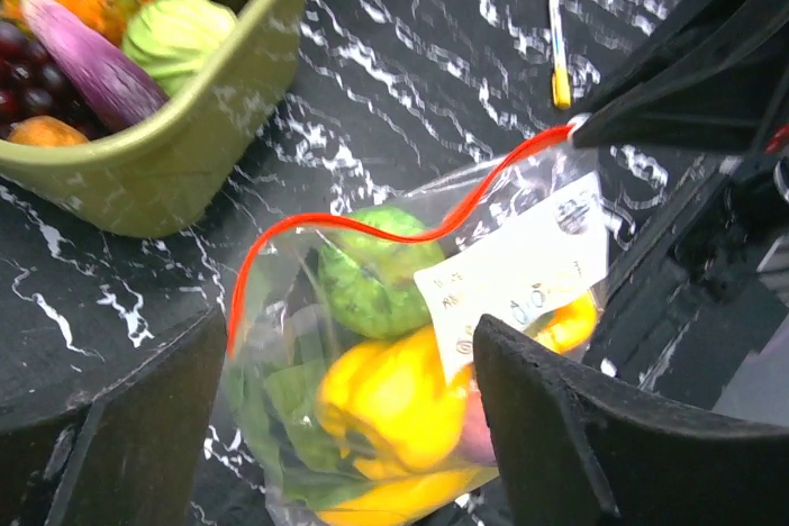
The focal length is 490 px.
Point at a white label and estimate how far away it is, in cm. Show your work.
Pixel: (535, 262)
Endpoints: (495, 231), (543, 314)
Span in the image = √((543 - 495)² + (314 - 231)²) = 96 px
Actual span ≈ 4.8 cm
Distance from the camera = focal length · actual span / span in the image = 490 · 4.8 / 96 = 24.5 cm
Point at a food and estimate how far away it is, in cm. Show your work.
Pixel: (121, 92)
Endpoints: (66, 76), (103, 38)
Span in the image = √((103 - 66)² + (76 - 38)²) = 53 px
Actual span ≈ 3.3 cm
Distance from the camera = focal length · actual span / span in the image = 490 · 3.3 / 53 = 30.5 cm
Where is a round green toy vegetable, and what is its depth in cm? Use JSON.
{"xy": [370, 264], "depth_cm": 25.5}
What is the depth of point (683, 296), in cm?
43.7
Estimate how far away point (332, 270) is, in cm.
25.9
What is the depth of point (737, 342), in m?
0.43
